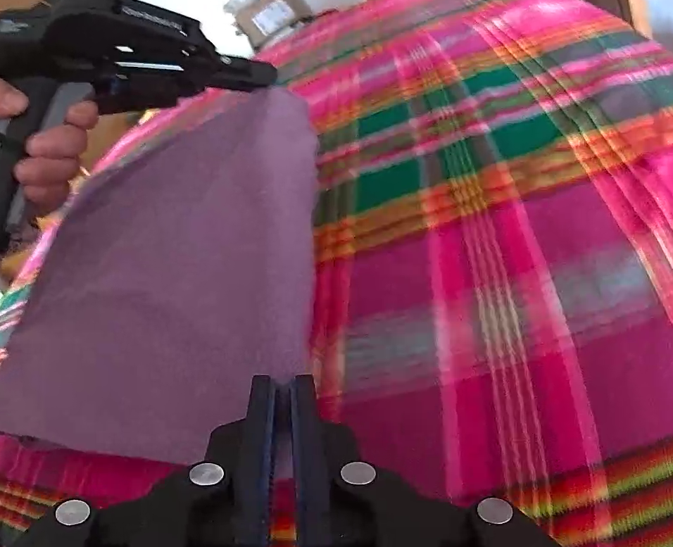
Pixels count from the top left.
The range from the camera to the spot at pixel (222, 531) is 0.07 m.
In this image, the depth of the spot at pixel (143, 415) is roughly 0.15 m.
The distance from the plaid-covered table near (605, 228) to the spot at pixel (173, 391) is 0.18 m.
